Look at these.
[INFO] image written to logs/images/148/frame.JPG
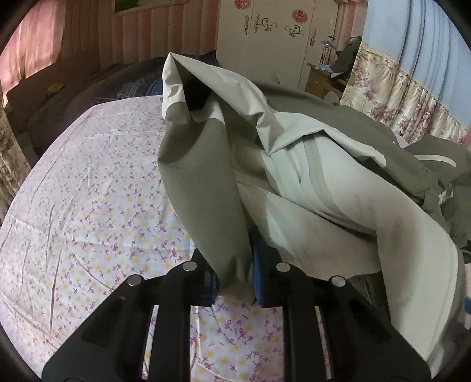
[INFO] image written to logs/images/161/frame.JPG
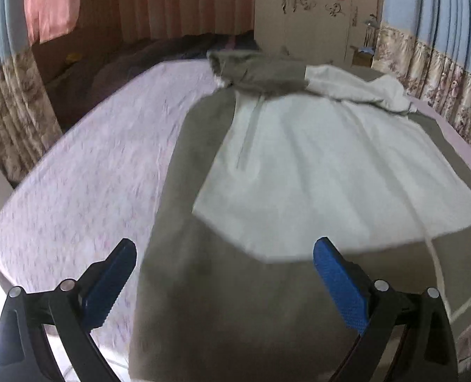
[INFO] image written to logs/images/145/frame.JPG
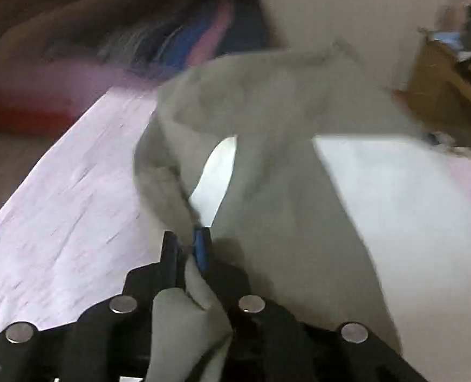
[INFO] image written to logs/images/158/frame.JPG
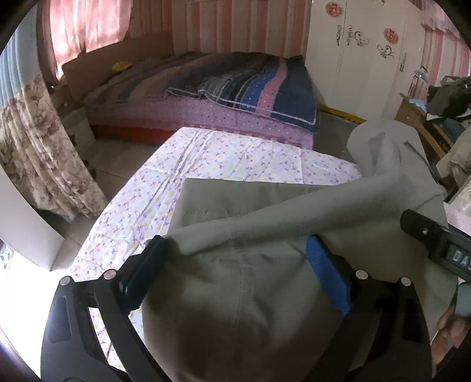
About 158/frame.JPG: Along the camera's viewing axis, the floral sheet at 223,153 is 22.2 cm out.
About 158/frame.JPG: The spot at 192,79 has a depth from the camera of 108.8 cm.
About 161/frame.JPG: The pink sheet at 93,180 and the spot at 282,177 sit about 21.7 cm from each other.
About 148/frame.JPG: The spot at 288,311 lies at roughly 5.3 cm from the camera.
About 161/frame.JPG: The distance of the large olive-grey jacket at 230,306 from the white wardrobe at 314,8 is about 300.9 cm.
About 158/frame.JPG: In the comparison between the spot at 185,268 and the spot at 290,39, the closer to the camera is the spot at 185,268.
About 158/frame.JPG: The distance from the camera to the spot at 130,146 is 143.3 cm.
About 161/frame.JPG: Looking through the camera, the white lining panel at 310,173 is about 23.4 cm away.
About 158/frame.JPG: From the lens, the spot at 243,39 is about 221.0 cm away.
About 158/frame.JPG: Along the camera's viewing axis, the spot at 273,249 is 11.1 cm out.
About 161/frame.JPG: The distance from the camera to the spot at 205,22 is 260.3 cm.
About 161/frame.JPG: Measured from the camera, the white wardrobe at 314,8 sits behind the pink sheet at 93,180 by 159.7 cm.
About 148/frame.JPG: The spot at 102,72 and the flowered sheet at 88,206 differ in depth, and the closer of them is the flowered sheet at 88,206.
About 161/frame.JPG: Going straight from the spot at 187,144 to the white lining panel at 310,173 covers 14.6 cm.
